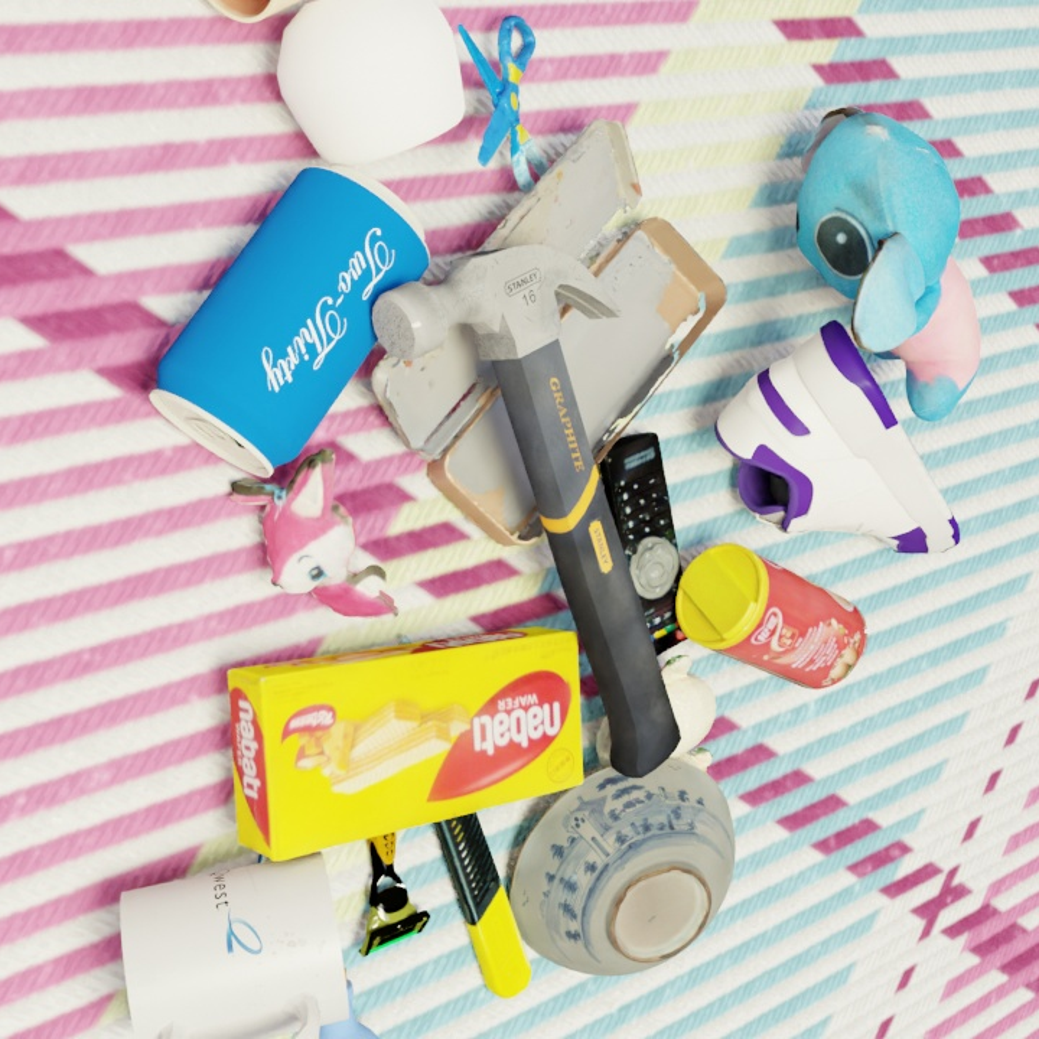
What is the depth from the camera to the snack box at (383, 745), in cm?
71.4
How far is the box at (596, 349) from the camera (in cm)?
75.3
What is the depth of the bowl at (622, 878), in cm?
79.5
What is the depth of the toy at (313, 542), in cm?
68.0
